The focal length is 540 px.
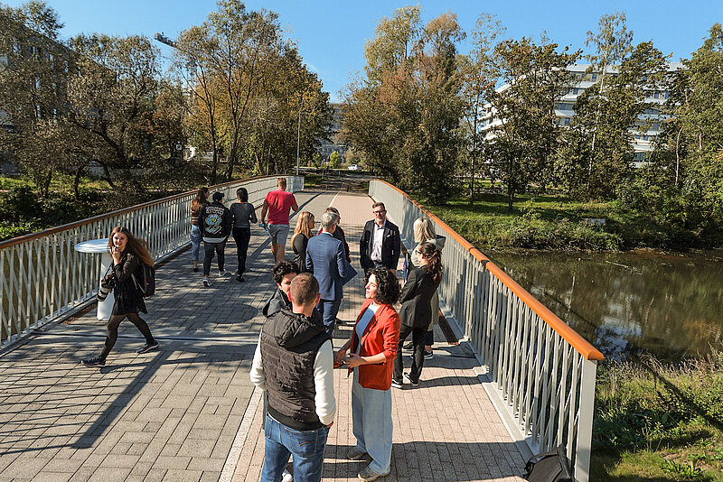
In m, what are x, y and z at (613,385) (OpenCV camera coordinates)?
(4.26, 2.46, 9.07)

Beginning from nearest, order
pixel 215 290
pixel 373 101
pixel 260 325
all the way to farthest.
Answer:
pixel 260 325
pixel 215 290
pixel 373 101

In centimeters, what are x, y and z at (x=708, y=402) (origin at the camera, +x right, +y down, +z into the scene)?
(541, 251, 834)

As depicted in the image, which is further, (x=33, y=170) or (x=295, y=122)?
(x=295, y=122)

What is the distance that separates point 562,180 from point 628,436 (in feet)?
84.7

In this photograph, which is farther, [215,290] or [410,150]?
[410,150]

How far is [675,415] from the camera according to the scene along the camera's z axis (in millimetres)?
8109

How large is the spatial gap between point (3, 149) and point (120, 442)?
27.5 meters

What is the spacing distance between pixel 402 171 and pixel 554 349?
2902 cm

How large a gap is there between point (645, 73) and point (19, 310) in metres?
44.6

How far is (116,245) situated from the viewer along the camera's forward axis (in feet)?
18.5

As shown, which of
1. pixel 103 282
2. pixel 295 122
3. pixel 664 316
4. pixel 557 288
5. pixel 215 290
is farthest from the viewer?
pixel 295 122

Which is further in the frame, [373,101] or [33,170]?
[373,101]

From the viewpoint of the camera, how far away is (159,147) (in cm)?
3012

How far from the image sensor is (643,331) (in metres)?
14.5

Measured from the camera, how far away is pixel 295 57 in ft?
158

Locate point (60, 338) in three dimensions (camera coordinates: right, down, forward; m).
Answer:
(-3.68, 1.20, 6.53)

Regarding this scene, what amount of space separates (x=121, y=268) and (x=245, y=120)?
3414 cm

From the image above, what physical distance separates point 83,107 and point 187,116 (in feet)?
29.4

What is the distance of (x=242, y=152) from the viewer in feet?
174

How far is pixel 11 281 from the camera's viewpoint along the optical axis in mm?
6363

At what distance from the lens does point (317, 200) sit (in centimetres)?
2873

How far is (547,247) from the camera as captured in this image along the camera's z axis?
28.0m
